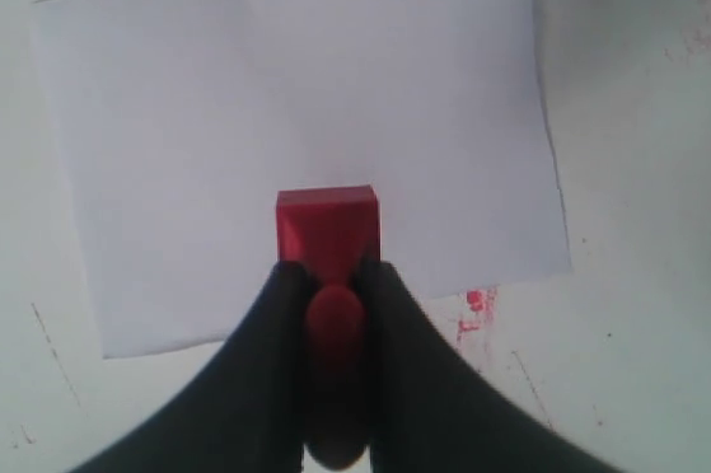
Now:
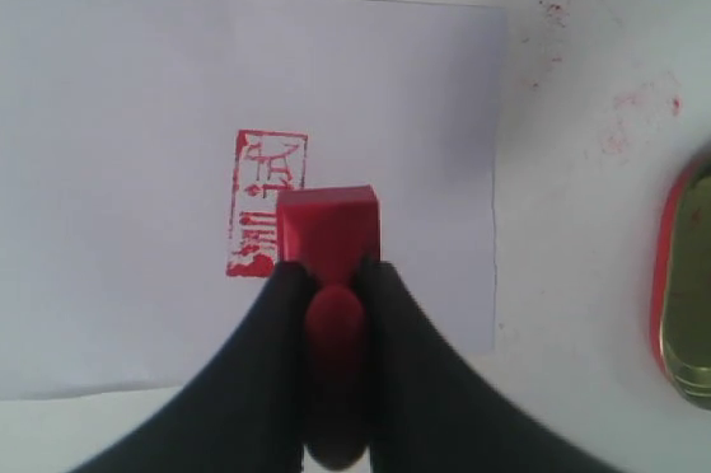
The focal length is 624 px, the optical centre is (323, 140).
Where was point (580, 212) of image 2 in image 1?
[665, 119]
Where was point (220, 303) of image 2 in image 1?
hidden
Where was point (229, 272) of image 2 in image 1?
hidden
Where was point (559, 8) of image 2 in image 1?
out of view
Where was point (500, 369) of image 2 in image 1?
[582, 285]
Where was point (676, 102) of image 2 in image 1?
out of view
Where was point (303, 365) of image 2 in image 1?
on the gripper
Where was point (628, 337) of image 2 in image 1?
out of view
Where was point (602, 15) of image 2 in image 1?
out of view
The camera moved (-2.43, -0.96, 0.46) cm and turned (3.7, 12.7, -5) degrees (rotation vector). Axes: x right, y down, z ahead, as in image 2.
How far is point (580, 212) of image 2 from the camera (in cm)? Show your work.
Match in image 1: (665, 119)
Lens distortion: small
Without the rotation = (665, 119) rotated by (-3.7, -12.7, 5) degrees = (501, 181)
Shift in x = 501 − 580 = -79 px
Pixels from centre = 501 − 323 = 178 px
Depth = (focal length × move right − pixels from centre × move ahead) / shift = (624 × (-2.43) − 178 × 0.46) / (-79) = (-1516.32 − 81.88) / (-79) = -1598.2 / (-79) = 20.2 cm
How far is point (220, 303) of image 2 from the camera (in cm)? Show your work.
Match in image 1: hidden, so can't triangulate
Estimated depth ≈ 17.2 cm
